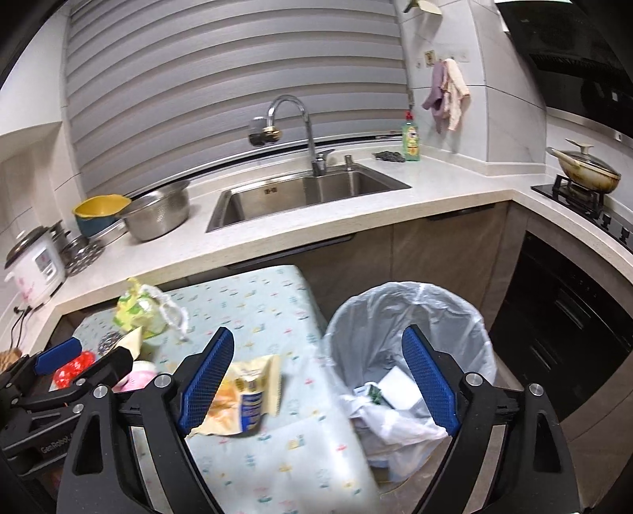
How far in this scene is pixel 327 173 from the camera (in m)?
0.919

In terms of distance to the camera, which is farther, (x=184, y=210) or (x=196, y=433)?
(x=184, y=210)

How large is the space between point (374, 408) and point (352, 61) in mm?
1210

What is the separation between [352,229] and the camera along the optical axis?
535 millimetres

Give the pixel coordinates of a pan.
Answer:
(586, 170)

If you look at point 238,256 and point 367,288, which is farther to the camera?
point 367,288

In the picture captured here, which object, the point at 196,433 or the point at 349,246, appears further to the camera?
the point at 349,246

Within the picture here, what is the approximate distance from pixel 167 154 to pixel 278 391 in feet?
3.381

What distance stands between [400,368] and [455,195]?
464 millimetres

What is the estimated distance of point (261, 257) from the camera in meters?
0.519

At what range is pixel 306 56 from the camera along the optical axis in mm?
754

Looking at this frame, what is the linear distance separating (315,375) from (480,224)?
0.700m

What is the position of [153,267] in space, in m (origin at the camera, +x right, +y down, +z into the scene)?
(-0.370, 0.004, 0.464)

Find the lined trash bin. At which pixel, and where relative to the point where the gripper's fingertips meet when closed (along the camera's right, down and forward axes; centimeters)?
(408,316), offset (16.5, 5.8, 29.8)

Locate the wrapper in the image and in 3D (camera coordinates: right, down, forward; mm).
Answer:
(245, 395), at (-76, 138, 226)

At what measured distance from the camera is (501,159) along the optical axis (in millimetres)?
696

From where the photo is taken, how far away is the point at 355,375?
44.2cm

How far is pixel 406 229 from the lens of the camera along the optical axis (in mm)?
592

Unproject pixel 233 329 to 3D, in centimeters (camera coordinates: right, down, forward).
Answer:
(-13.9, 10.4, 37.6)

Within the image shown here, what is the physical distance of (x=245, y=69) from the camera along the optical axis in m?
0.729
